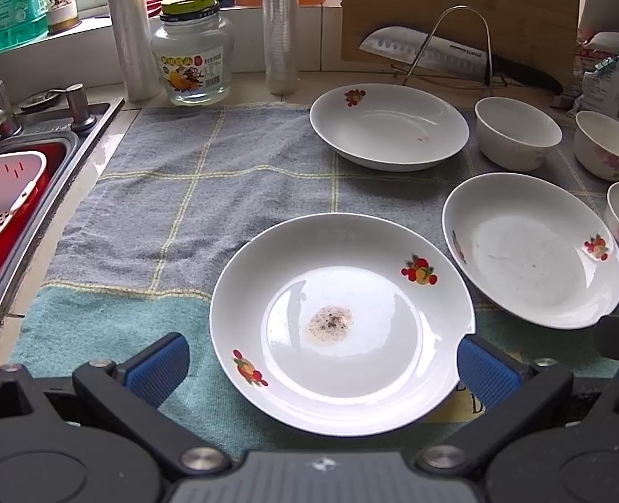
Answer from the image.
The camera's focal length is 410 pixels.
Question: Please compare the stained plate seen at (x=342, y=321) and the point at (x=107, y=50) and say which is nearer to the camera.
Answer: the stained plate seen at (x=342, y=321)

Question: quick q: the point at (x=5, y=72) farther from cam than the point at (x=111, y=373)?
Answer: yes

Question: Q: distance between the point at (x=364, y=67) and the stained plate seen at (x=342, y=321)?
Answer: 45.6 cm

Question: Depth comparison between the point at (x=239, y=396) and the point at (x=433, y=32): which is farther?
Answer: the point at (x=433, y=32)

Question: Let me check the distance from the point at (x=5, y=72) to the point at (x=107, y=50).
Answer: 23.5 cm

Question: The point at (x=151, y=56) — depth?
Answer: 52.4 cm

